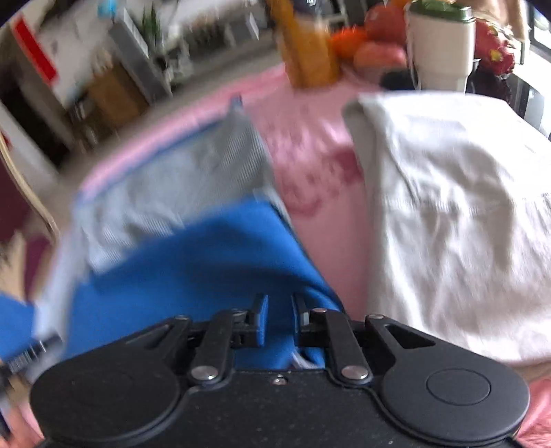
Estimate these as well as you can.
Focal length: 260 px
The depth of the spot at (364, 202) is 8.8 inches.
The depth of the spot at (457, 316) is 4.5 inches.
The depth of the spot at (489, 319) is 4.1 inches.
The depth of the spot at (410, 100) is 7.6 inches.
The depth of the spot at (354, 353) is 2.5 inches.
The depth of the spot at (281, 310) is 6.3 inches.
